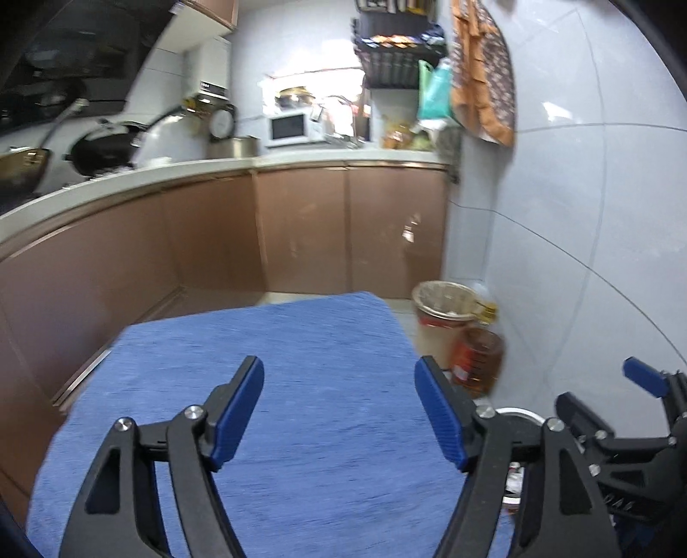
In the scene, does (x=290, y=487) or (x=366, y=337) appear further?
(x=366, y=337)

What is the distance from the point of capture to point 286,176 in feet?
3.617

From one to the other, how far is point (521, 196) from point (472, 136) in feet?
0.991

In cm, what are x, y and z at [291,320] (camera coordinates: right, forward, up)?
(-9.0, 47.5, -5.9)

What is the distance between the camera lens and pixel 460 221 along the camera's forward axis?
91.2 cm

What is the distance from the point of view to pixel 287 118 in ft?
4.648

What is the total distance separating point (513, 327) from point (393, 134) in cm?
123.8

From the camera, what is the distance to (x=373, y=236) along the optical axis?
1169mm

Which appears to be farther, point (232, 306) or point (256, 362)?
point (232, 306)

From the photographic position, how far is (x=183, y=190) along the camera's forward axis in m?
0.676

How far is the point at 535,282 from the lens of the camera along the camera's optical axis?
0.575 m

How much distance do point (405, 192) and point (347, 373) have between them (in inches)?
36.10

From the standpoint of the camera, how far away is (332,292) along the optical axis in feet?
4.376

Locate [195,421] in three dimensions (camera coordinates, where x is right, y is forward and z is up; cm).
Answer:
(-4.5, 6.5, -4.1)

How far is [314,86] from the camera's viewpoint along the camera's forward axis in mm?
1365

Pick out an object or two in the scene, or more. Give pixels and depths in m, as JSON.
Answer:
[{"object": "blue cloth", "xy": [301, 386], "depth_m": 0.335}, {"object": "microwave", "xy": [288, 129], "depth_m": 1.447}]

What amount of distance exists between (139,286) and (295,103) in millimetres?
1501

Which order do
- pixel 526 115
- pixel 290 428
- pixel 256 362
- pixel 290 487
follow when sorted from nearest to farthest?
pixel 256 362, pixel 290 487, pixel 290 428, pixel 526 115
